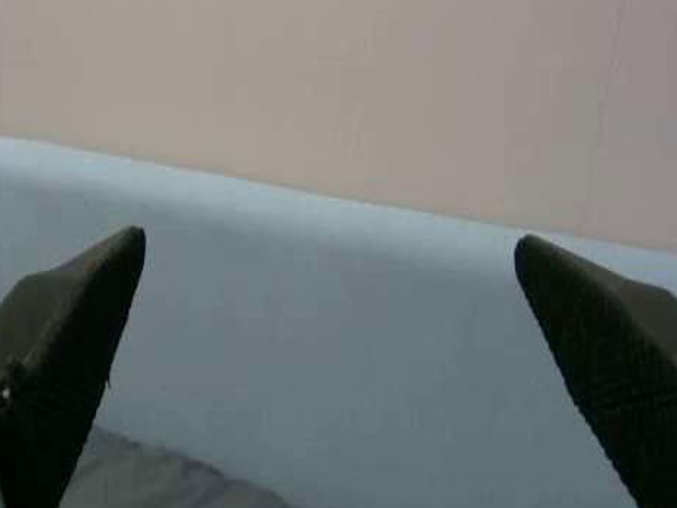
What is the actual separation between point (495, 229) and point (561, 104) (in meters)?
0.152

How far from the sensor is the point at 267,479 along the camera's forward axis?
32.09 inches

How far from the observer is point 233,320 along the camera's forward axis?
76.5 centimetres

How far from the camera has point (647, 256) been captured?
25.47 inches

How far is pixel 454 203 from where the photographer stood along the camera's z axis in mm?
728

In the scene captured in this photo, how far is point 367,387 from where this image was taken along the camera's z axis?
0.731 meters

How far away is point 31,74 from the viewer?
856mm

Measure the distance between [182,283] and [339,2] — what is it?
421 millimetres

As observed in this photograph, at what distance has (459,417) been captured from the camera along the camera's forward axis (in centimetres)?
70.4

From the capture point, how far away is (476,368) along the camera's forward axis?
68.3 centimetres

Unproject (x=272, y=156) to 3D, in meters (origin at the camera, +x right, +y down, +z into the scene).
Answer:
(-0.111, -0.122, 0.782)

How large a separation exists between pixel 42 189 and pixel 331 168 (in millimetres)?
519

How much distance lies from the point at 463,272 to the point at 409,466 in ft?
0.809

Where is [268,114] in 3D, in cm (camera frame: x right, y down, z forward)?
(-11.6, -17.3, 77.0)

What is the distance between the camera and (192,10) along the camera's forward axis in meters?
0.761

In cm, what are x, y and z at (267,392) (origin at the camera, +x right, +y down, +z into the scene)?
(-12.0, 17.2, 77.8)

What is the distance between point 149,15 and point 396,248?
516 millimetres

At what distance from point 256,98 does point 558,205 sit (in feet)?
1.544
